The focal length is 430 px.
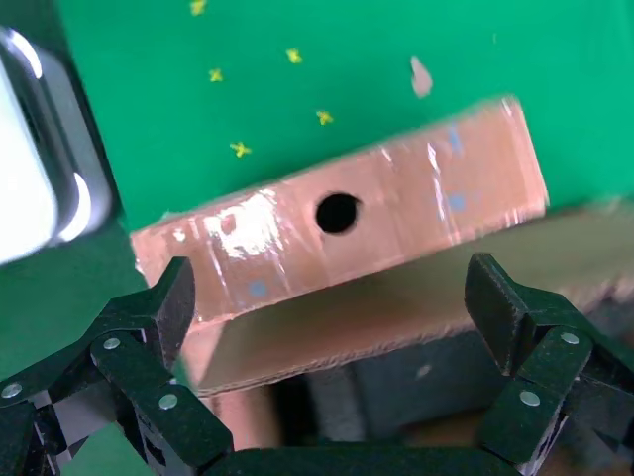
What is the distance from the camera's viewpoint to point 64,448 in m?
0.091

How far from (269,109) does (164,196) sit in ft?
0.428

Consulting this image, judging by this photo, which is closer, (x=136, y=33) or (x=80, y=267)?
(x=136, y=33)

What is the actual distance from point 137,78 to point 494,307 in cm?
38.0

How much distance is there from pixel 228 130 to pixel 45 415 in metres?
0.343

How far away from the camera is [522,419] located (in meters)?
0.077

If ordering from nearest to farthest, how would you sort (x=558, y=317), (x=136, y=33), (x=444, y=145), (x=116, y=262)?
(x=558, y=317)
(x=444, y=145)
(x=136, y=33)
(x=116, y=262)

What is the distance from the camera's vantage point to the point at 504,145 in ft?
0.667

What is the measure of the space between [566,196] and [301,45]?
10.96 inches

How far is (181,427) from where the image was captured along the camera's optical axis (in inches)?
2.94

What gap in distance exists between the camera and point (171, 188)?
41.0 cm

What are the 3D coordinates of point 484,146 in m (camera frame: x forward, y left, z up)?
(0.203, -0.078, 0.043)

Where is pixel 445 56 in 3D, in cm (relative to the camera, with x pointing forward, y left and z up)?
(38.2, -11.2, 16.0)

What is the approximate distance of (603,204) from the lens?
400 millimetres

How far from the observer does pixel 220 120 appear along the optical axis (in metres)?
0.397

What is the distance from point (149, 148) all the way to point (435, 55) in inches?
10.77

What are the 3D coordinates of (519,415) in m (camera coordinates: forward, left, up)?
(0.078, -0.036, -0.032)

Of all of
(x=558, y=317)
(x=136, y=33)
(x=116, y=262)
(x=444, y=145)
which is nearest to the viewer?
(x=558, y=317)

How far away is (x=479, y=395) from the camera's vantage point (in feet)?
1.505

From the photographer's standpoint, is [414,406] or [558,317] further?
[414,406]

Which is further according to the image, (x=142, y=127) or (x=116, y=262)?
(x=116, y=262)

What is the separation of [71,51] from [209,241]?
301 mm

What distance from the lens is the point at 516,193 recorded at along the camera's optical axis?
20.6 cm
